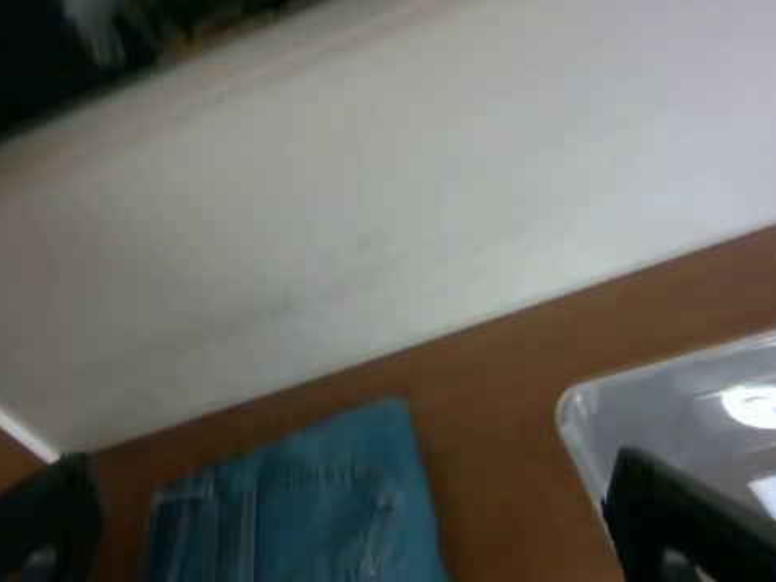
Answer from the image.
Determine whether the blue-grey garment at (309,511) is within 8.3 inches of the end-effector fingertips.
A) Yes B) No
B
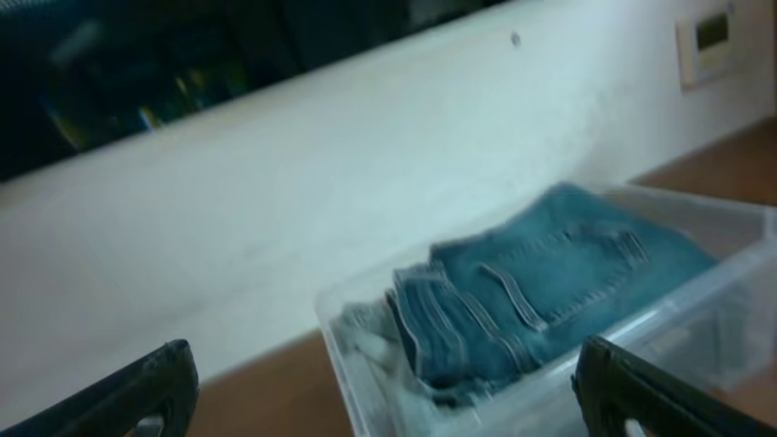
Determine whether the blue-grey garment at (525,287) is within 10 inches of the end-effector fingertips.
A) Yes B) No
B
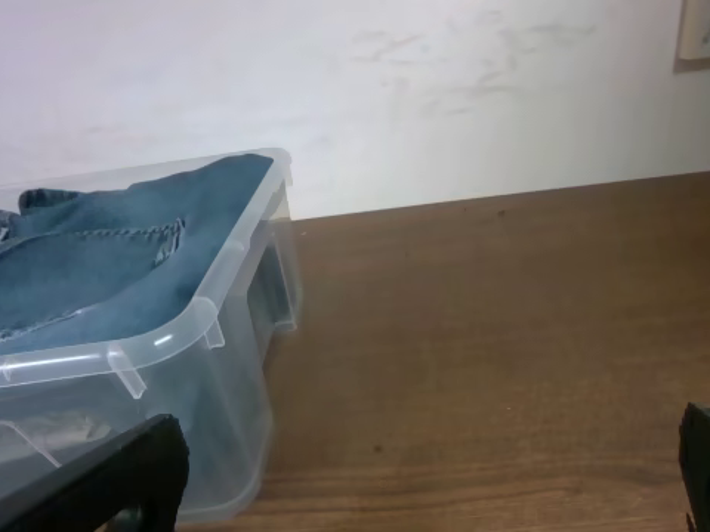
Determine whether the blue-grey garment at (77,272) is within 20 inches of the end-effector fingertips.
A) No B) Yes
B
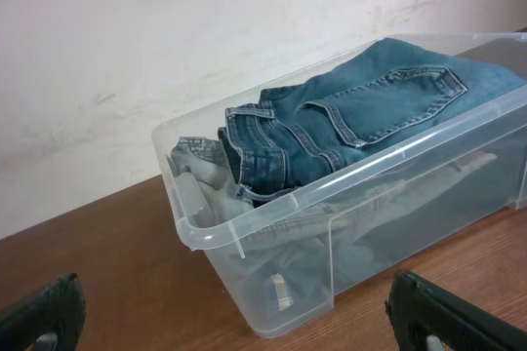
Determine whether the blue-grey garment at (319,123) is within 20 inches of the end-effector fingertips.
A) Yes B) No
A
